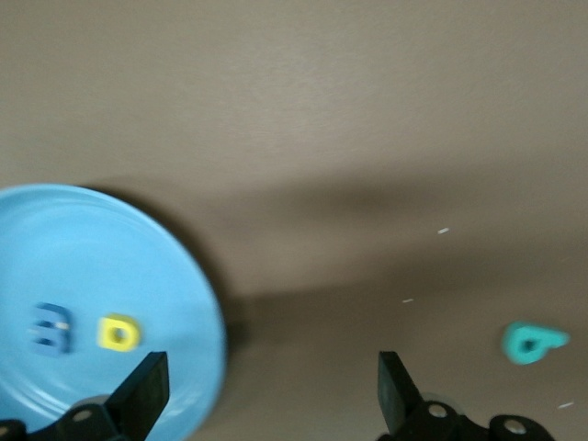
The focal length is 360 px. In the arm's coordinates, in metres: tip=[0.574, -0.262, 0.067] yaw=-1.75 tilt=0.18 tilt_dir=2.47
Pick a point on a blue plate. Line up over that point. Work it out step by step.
Blue plate: pixel (83, 253)
Where the gripper would land: (290, 292)
Error right in the image ≈ -0.136 m
Error up in the image ≈ 0.028 m
Image right, in the arm's axes = (cos(yaw), sin(yaw)) = (cos(-1.75), sin(-1.75)) = (-0.178, -0.984)
Image up, in the arm's axes = (-sin(yaw), cos(yaw)) = (0.984, -0.178)
Move = error right · image right + error up · image up = -0.136 · (-0.178, -0.984) + 0.028 · (0.984, -0.178) = (0.052, 0.129) m
Target = tip + move = (0.574, -0.262) + (0.052, 0.129) = (0.626, -0.133) m
Distance to move = √(0.052² + 0.129²) = 0.139 m
Lined up to begin with (within 0.02 m)? 0.139 ≥ 0.02, so no
